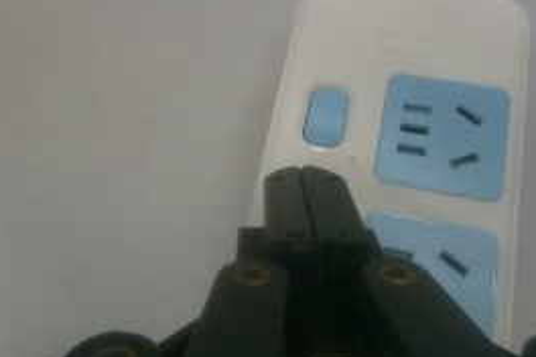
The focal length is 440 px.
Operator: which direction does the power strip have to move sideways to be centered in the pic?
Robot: left
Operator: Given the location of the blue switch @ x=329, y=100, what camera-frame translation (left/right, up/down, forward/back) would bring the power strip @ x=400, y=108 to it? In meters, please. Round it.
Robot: left: 0.02 m, up: 0.00 m and forward: 0.00 m
